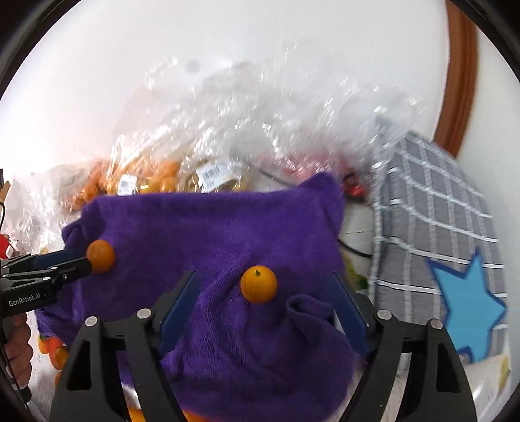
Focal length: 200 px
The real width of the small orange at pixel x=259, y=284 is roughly 3.0 cm.
